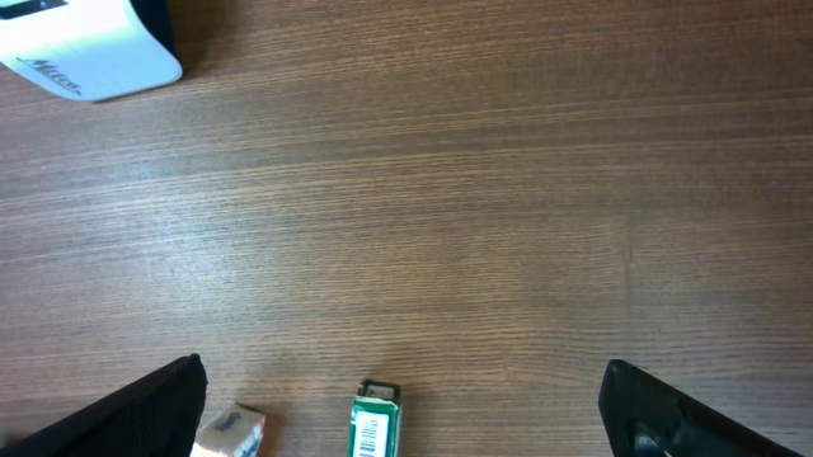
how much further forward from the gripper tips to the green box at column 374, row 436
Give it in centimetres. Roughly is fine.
Approx. 9 centimetres.

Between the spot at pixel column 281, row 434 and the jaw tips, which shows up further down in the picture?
The spot at pixel column 281, row 434 is further down in the picture.

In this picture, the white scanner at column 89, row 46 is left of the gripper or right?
Left!

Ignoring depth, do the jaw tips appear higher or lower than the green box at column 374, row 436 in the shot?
The jaw tips are higher in the shot.

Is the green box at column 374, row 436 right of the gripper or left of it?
It's left for the green box at column 374, row 436.

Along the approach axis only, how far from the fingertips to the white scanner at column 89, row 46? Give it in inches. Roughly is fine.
About 7 inches along the axis.

